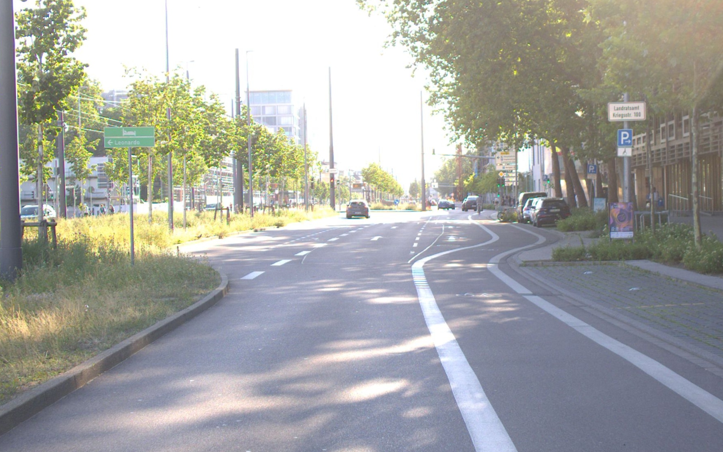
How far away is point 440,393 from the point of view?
1125cm

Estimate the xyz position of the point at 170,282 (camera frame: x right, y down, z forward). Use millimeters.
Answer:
(-3276, 959, 24147)

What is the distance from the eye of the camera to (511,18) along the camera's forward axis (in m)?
48.1

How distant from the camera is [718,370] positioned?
12.7 m

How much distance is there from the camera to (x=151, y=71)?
44.5 meters

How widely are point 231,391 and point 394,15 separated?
4212 cm

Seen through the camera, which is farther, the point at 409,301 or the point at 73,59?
the point at 73,59

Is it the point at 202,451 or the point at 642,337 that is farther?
the point at 642,337

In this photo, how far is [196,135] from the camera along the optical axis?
5167cm

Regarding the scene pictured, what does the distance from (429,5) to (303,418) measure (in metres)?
40.1

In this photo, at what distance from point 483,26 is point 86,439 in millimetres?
40262

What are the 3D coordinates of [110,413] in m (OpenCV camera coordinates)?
(-1.82, 1.35, 10.21)

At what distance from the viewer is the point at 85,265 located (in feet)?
82.3

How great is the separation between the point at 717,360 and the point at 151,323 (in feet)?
21.5

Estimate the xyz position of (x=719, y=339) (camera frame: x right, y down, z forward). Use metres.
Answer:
(3.85, 1.22, 15.08)

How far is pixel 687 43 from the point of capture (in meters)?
27.6

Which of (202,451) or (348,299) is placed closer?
(202,451)

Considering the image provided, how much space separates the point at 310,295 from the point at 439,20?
30850 millimetres

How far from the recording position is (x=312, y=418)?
10.00 m

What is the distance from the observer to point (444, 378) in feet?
40.0

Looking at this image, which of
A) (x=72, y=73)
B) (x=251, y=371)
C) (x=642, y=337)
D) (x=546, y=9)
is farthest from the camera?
(x=546, y=9)

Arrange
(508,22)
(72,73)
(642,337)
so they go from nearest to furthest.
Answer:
1. (642,337)
2. (72,73)
3. (508,22)

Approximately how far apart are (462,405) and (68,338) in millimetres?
4733
